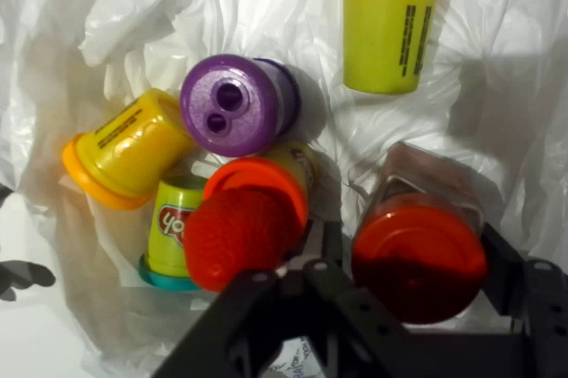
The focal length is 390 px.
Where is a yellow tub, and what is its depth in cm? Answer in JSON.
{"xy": [134, 144], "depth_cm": 19.7}
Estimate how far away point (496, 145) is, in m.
0.206
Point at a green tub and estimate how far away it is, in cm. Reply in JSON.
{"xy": [169, 231], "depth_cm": 20.7}
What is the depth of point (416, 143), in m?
0.217
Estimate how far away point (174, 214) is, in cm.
20.5
